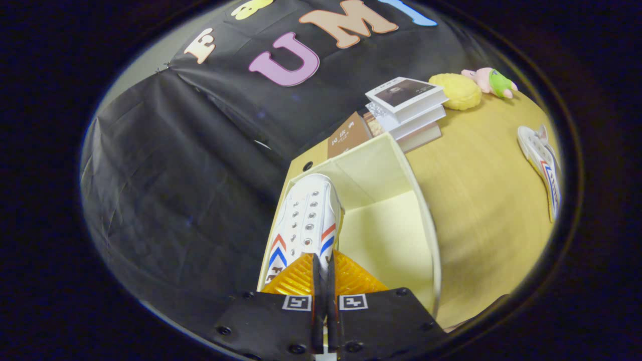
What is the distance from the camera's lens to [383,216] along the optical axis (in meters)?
0.310

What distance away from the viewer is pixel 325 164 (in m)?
0.272

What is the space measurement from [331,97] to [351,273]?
855 mm

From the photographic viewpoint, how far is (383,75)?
588 millimetres

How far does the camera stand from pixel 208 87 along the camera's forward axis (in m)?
0.617

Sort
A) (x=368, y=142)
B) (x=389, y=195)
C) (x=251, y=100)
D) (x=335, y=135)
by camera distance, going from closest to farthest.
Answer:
(x=368, y=142) < (x=389, y=195) < (x=335, y=135) < (x=251, y=100)

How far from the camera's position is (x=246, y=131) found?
0.836 meters

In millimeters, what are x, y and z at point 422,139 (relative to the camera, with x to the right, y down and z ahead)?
(246, -137, 350)

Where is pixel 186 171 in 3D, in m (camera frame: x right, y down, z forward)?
(-0.660, -0.085, 0.569)

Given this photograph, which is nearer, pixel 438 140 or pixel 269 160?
pixel 438 140

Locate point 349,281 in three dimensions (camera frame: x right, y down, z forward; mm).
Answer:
(16, 72, 92)

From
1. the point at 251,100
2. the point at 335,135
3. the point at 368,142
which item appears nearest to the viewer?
the point at 368,142

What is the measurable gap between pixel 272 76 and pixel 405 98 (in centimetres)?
68.4

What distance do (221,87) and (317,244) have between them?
3.482ft

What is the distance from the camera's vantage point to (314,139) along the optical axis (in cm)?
91.3

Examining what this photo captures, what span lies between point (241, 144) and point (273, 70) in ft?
1.643

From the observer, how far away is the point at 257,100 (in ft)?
2.381

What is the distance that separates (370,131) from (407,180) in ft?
0.925

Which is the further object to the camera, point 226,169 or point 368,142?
point 226,169

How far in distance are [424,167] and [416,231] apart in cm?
17.6

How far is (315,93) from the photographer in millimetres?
705

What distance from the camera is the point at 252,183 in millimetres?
872

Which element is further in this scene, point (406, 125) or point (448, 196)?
point (406, 125)
